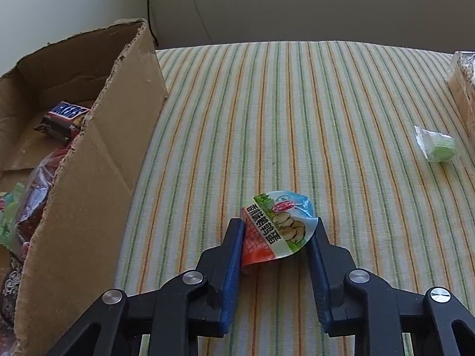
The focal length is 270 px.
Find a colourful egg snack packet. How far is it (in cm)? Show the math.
Location: (281, 220)
Edges: (245, 232), (315, 215)
Size in pixels = sqrt((315 - 245)^2 + (232 - 215)^2) = 72 px
True size: about 3.1 cm
Depth = focal length * true size / size in pixels = 270 * 3.1 / 72 = 11.6 cm
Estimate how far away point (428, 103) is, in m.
0.185
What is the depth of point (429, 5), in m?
0.471
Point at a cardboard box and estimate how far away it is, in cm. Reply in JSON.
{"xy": [99, 59], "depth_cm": 17.1}
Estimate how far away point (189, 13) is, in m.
0.487
